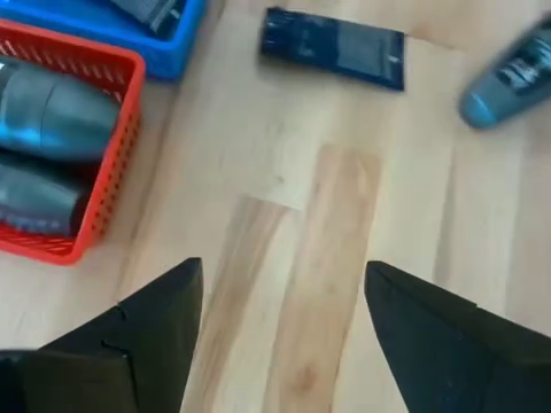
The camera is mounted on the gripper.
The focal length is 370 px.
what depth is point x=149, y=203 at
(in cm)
Seen from the camera, point x=149, y=203 lies at a depth of 23.0 centimetres.
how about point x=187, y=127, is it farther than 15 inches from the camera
No.
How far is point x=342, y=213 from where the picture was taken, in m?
Point x=342, y=213 is at a depth of 0.241 metres.
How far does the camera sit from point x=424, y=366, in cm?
Along the camera's viewing axis, point x=424, y=366 is 7.9 centimetres out.
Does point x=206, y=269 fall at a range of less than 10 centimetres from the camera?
No.
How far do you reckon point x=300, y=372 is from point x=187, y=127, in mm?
The actual distance between point x=300, y=372 and point x=187, y=127 is close to 168 millimetres.
